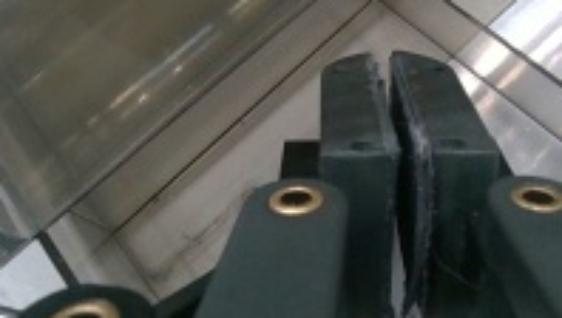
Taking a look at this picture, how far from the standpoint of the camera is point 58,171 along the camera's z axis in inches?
3.24

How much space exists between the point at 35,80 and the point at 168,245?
58 millimetres

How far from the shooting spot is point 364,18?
0.13 metres

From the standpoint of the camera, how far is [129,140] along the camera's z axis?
8.6cm

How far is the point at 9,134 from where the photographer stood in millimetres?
74

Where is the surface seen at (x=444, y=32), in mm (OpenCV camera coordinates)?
(34, -26, 123)

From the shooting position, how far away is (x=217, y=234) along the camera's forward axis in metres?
0.12

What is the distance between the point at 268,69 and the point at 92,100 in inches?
2.32

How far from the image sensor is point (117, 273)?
12.5 cm

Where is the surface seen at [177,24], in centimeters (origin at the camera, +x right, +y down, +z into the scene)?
(-1.3, -1.7, 7.8)

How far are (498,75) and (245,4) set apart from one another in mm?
58

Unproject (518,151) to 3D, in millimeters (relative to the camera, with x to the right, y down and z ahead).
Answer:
(43, -1, 108)

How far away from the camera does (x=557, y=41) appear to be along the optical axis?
114mm

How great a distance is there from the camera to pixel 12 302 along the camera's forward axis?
8.9 centimetres

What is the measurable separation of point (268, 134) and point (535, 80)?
0.175ft

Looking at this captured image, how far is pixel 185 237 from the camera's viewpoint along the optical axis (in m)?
0.12

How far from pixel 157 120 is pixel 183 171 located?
43 millimetres
